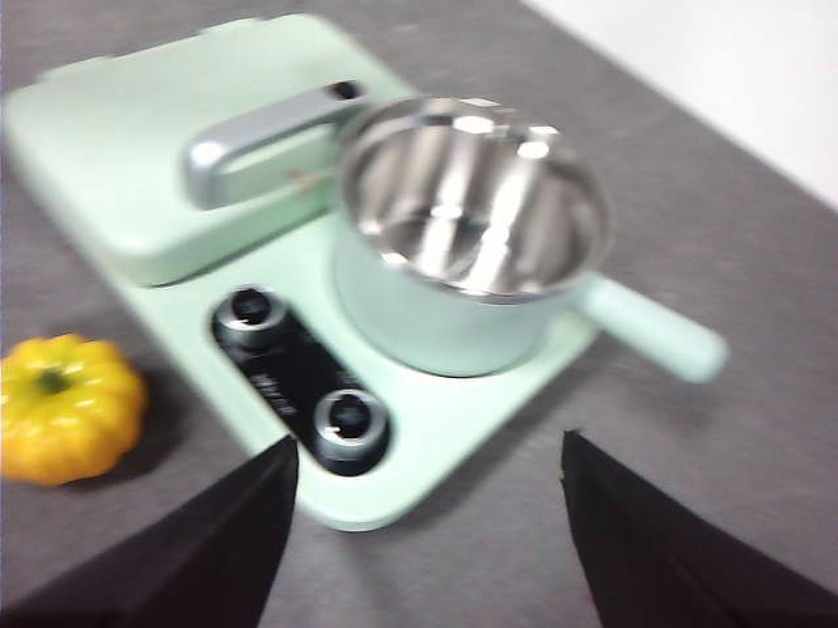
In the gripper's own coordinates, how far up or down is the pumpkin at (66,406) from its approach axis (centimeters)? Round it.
8 centimeters down
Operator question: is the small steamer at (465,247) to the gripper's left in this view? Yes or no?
No
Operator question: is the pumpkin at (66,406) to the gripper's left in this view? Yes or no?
Yes
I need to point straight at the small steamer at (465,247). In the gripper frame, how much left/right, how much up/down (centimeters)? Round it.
2 centimeters to the right and 3 centimeters down
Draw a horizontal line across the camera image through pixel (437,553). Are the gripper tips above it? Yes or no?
Yes
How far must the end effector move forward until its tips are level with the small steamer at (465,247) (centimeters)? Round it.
27 centimeters
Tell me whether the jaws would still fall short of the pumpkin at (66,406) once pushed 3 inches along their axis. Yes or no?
Yes
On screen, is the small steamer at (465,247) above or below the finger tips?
Above
